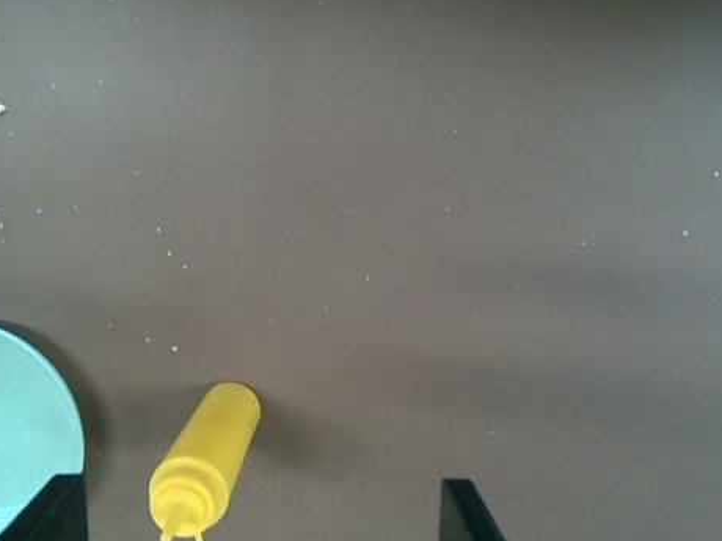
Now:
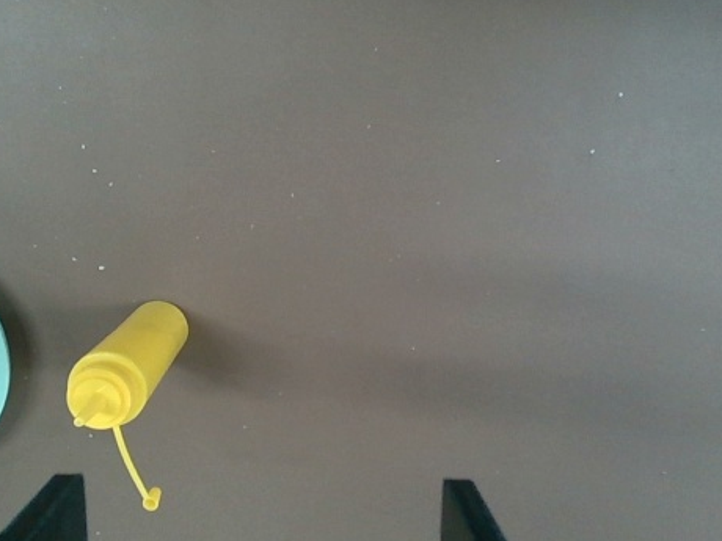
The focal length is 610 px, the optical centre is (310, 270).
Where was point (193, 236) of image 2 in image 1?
[267, 318]
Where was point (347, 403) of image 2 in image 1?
[423, 488]
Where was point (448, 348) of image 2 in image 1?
[529, 434]
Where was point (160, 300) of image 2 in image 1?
[233, 381]
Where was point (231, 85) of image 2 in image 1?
[307, 169]
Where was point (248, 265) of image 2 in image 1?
[322, 348]
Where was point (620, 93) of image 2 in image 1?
[716, 172]
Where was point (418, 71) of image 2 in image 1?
[499, 152]
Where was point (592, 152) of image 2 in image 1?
[685, 233]
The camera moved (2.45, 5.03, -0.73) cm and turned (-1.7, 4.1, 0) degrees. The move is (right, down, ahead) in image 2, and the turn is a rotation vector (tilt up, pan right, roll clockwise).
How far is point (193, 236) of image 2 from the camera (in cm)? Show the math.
In image 1: (267, 318)
Lens distortion: small
With the camera's turn undone = (267, 318) rotated by (1.7, -4.1, 0) degrees = (223, 300)
Parallax in y = 300 - 236 = 64 px
Pixels from centre = 300 - 270 = 30 px
Depth = (focal length × move down - pixels from centre × move ahead) / parallax = (610 × 5.03 - 30 × (-0.73)) / 64 = (3068.3 - (-21.9)) / 64 = 3090.2 / 64 = 48.3 cm
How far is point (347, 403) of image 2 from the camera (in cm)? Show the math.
In image 1: (423, 488)
Lens distortion: small
With the camera's turn undone = (423, 488) rotated by (1.7, -4.1, 0) degrees = (377, 466)
Parallax in y = 466 - 403 = 63 px
Pixels from centre = 466 - 270 = 196 px
Depth = (focal length × move down - pixels from centre × move ahead) / parallax = (610 × 5.03 - 196 × (-0.73)) / 63 = (3068.3 - (-143.08)) / 63 = 3211.38 / 63 = 51.0 cm
